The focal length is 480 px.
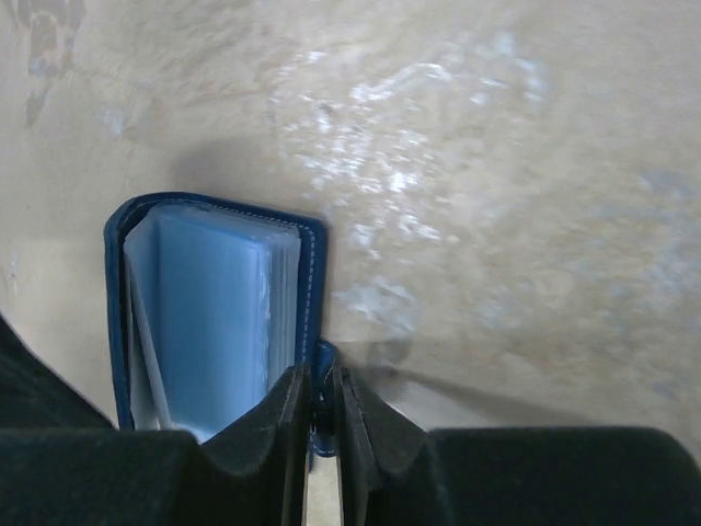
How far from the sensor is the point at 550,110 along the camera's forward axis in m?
0.118

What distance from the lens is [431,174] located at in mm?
137

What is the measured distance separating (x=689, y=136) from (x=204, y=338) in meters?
0.155

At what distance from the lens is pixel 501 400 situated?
0.456 ft

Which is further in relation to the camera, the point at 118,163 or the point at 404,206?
the point at 118,163

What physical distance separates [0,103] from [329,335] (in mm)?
263

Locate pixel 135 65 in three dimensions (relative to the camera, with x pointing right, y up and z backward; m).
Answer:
(-0.093, 0.085, -0.201)

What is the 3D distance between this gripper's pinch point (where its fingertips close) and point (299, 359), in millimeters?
24

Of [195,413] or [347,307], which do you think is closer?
[347,307]

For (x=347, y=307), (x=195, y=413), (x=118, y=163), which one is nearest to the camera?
(x=347, y=307)

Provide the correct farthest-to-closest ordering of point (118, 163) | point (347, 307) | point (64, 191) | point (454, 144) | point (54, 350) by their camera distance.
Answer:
point (54, 350) → point (64, 191) → point (118, 163) → point (347, 307) → point (454, 144)

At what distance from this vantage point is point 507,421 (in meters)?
0.139

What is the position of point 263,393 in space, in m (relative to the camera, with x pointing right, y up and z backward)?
(-0.031, -0.047, -0.169)

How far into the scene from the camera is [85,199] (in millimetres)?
244

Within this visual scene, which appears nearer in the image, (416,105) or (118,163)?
(416,105)

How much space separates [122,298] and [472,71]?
0.141 meters

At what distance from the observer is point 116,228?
16.9cm

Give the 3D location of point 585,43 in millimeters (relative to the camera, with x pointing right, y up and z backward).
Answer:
(54, 50, -111)

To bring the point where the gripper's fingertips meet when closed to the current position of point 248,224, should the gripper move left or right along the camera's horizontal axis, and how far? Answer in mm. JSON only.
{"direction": "left", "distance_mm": 27}

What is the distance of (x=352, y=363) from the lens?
16.6 cm

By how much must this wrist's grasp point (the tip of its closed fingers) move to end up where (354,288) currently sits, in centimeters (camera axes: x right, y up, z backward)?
(1.0, 2.0, -1.2)

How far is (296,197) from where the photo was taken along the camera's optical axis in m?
0.166

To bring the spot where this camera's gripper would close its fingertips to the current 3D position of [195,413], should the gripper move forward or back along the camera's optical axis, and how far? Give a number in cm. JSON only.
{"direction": "forward", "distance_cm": 3.9}

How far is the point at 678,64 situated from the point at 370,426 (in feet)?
0.324

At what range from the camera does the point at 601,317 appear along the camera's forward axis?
12.0 centimetres
